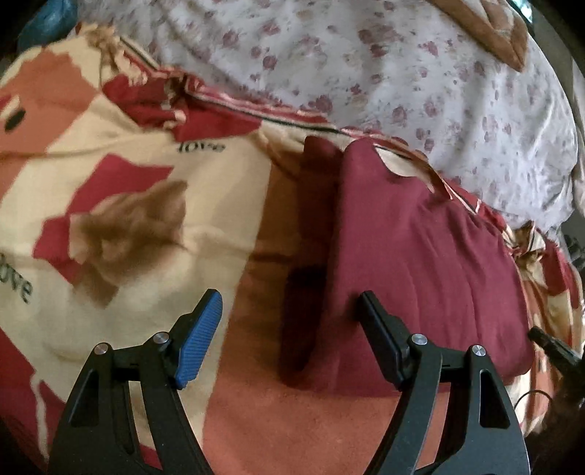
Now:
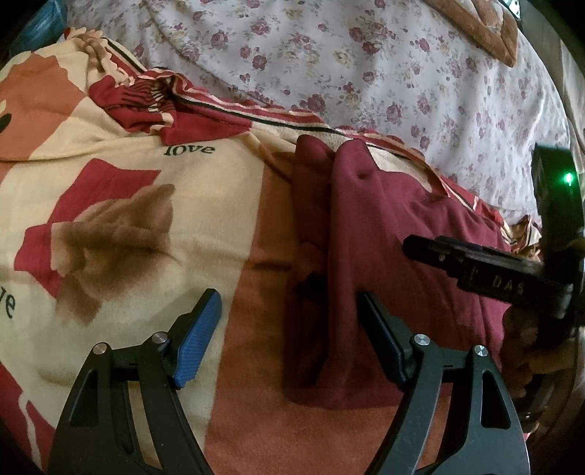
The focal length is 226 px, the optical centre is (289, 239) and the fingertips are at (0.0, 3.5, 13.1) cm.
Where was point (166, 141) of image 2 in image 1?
[179, 138]
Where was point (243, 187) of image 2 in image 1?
[251, 184]
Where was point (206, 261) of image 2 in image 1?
[214, 252]
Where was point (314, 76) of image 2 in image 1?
[323, 77]
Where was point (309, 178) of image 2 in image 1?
[315, 177]
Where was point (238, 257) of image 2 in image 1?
[244, 249]
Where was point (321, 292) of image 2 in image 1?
[318, 284]
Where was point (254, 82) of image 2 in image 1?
[264, 82]
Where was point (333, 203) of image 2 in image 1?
[337, 201]
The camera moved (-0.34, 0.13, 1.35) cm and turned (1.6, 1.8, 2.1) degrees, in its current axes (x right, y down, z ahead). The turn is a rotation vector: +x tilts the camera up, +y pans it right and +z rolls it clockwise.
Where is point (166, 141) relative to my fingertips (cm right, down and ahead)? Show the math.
Same point in image 1: (179, 138)
Lens distortion: too large to triangulate
Depth ≈ 19.3 cm
Right of the camera ≈ -12.8 cm
Down from the camera ≈ -10.2 cm
Offset = (right, down, depth) - fingertips = (-12.8, -10.2, 19.3) - (0.0, 3.5, 13.1) = (-12.8, -13.7, 6.2) cm
Is that point where the fingertips would close? no
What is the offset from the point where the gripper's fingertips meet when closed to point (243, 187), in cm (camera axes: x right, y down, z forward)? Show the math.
Same point in image 1: (251, 184)
Lens distortion: small
Without the rotation = (251, 184) rotated by (-1.6, -1.8, -2.1) degrees = (242, 192)
Disparity in y = 192 - 187 = 5 px, too small to triangulate
Depth ≈ 17.7 cm
Right of the camera ≈ -3.7 cm
Down from the camera ≈ -4.3 cm
Offset = (right, down, depth) - fingertips = (-3.7, -4.3, 17.7) - (0.0, 3.5, 13.1) = (-3.7, -7.8, 4.6) cm
Is that point where the fingertips would close? no
